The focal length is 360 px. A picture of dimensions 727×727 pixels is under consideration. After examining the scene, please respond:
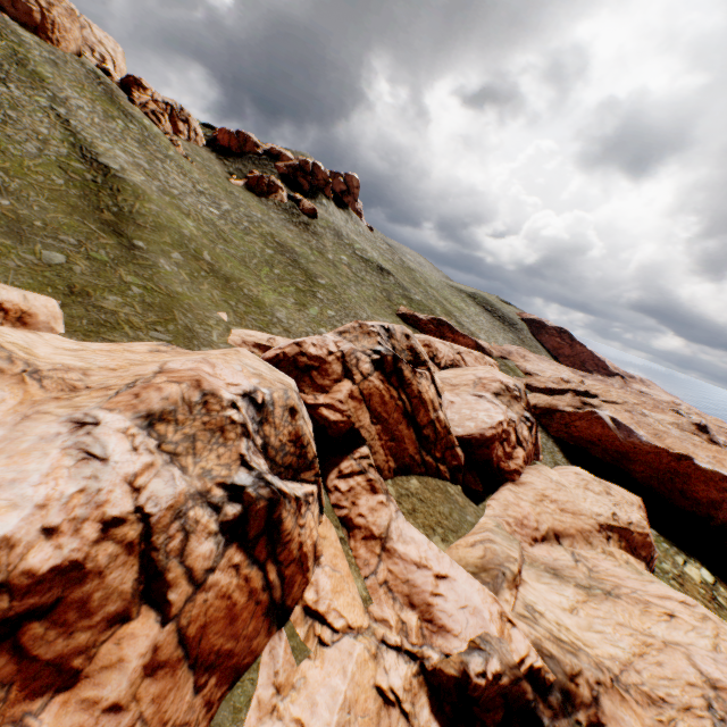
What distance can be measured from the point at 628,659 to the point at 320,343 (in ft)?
77.1

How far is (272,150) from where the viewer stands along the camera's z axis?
67.1 m

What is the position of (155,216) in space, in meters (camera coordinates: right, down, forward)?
(-17.90, -12.63, 31.22)

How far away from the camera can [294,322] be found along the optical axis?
3378 cm

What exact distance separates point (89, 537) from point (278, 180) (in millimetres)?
67069

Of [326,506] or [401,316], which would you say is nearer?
[326,506]

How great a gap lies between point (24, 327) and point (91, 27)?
9061 cm

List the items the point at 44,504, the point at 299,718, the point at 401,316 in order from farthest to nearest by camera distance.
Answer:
the point at 401,316 > the point at 299,718 > the point at 44,504

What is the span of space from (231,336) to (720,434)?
8593 centimetres

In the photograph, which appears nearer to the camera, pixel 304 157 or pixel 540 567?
pixel 540 567

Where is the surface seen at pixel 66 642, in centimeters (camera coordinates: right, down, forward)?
(-660, 620, 808)

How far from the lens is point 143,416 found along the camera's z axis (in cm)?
1185

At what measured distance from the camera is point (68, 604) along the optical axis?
8094 millimetres

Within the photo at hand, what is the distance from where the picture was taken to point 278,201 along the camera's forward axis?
194 ft

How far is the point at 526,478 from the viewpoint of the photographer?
3070 centimetres

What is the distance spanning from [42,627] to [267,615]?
23.3 ft

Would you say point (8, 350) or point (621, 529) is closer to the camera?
point (8, 350)

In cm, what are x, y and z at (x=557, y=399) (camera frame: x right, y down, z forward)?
(2632, 486, 4941)

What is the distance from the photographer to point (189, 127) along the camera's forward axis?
5744cm

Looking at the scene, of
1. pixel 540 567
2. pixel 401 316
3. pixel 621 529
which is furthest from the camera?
pixel 401 316

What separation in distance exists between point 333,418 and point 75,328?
1485 cm

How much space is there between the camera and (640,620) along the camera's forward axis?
65.8 feet

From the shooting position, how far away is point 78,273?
886 inches
